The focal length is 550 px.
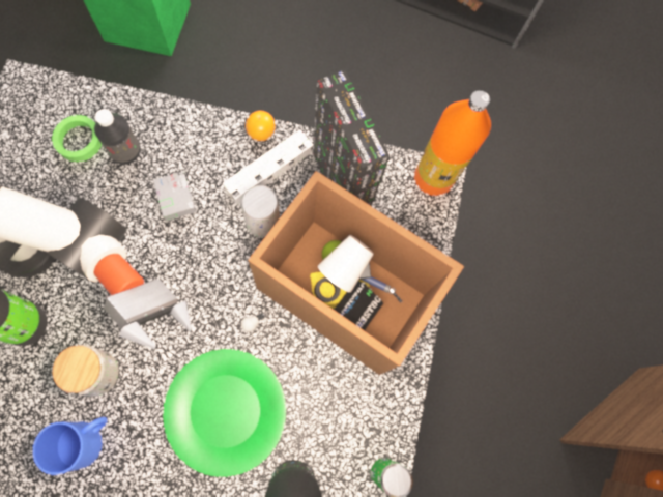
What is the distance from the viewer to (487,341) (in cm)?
198.7

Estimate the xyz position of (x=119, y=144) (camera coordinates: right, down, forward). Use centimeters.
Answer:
(-43.5, -21.4, 110.8)

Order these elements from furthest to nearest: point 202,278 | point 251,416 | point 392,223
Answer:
point 202,278, point 251,416, point 392,223

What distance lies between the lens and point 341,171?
1.048 meters

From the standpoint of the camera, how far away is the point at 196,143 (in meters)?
1.216

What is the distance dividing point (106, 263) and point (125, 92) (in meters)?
0.517

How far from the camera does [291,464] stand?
93.6 cm

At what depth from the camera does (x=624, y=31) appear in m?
2.404

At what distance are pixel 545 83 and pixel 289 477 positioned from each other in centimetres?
203.0

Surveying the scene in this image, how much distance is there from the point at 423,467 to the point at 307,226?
3.625 ft

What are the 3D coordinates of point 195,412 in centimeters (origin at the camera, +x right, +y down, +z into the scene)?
(-26.2, 31.6, 104.8)

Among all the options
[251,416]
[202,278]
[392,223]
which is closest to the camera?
[392,223]

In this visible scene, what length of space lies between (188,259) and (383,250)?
15.99 inches

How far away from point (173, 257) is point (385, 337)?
0.467 m

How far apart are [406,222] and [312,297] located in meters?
0.369

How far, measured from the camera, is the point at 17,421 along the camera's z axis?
102.3 centimetres

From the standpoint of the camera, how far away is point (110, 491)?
1001 millimetres

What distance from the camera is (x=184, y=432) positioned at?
3.382 feet

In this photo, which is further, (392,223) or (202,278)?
(202,278)

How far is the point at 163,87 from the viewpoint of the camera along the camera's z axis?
219.9cm

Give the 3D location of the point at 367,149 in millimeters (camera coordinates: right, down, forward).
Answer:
(58, -164, 924)
